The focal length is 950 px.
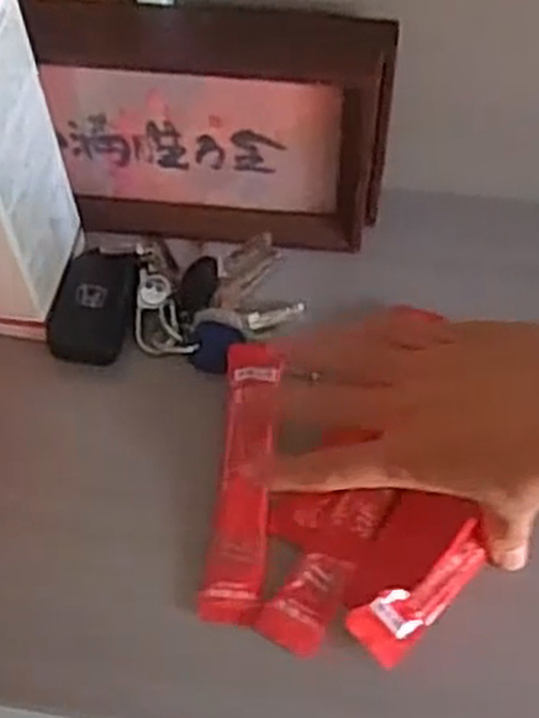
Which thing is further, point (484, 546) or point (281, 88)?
point (281, 88)

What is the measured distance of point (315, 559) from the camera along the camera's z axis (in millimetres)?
445

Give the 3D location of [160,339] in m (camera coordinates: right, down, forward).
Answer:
(-0.059, -0.010, 0.519)

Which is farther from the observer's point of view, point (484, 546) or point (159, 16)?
point (159, 16)

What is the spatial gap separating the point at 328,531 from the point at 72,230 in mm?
220

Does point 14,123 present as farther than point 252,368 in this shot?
No

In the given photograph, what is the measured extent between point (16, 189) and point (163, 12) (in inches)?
4.61

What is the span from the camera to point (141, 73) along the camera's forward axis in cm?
49.6

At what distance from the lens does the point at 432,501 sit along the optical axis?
442mm

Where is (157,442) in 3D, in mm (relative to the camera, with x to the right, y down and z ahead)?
(-58, 44, 491)

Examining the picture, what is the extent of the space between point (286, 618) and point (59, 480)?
0.142 meters

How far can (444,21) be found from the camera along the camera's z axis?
0.628 m

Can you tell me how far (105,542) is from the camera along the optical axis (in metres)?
0.466

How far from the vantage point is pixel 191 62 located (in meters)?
0.493

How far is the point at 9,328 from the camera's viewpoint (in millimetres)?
512

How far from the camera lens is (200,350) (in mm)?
509

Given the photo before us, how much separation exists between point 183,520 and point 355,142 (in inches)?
8.18

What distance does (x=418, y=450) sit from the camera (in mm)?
406

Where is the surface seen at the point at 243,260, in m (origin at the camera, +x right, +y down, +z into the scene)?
(-0.015, -0.055, 0.554)

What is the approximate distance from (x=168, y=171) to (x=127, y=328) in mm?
89

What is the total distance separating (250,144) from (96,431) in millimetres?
170
